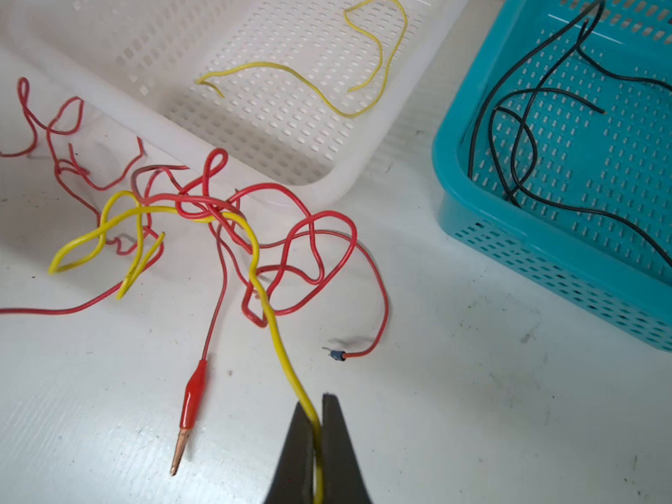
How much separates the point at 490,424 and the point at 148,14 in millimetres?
420

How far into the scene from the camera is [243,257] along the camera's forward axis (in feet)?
0.818

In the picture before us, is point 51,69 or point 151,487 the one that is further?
point 151,487

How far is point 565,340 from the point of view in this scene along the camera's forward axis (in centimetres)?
24.5

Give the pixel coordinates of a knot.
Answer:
[209, 213]

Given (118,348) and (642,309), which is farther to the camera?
(118,348)

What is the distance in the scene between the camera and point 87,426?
208 millimetres

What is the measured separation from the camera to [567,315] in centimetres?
25.1

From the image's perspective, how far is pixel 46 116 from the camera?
0.912 ft

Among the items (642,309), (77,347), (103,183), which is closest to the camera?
(642,309)

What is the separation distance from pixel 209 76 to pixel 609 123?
39.8 cm

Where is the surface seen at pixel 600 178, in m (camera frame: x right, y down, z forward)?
(0.239, -0.063, 0.284)

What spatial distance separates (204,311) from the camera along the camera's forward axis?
0.771ft

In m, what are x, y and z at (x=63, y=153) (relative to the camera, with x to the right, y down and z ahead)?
(-0.267, -0.090, 0.267)

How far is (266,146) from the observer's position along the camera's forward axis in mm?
274

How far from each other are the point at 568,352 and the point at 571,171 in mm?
153

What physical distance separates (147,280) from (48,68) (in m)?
0.149

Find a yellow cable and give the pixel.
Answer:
(280,337)

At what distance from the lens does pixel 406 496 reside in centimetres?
20.9
